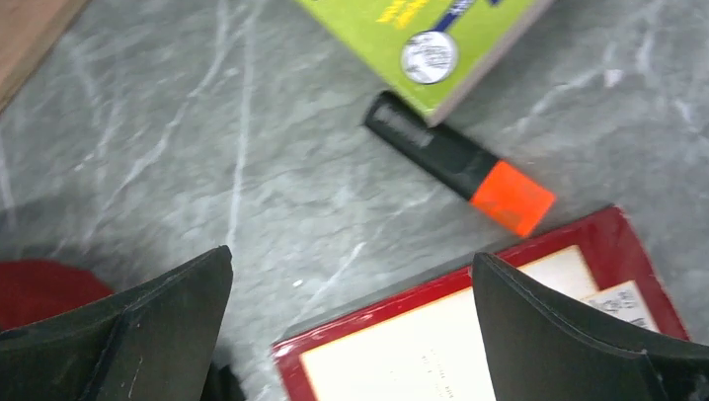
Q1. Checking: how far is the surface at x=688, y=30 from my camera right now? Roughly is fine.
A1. 8in

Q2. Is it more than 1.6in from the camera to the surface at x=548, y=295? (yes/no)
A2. yes

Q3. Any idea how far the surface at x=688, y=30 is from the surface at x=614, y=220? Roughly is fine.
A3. 4in

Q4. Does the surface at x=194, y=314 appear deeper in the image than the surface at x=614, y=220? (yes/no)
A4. no

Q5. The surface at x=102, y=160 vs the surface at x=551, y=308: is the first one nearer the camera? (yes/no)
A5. no

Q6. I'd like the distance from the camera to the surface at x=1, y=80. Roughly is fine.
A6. 12in

